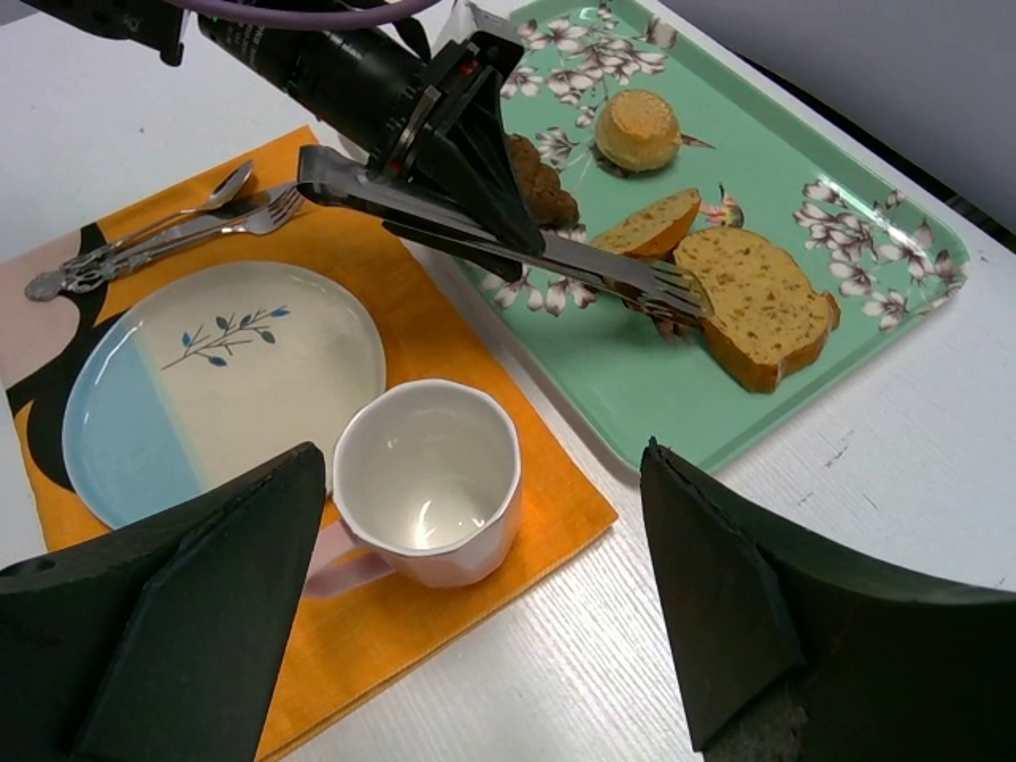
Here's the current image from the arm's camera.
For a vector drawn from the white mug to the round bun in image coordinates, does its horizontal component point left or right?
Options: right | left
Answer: right
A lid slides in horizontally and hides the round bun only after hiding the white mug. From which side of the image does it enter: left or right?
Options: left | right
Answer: left
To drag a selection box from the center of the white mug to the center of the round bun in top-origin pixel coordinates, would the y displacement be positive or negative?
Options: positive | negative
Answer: negative
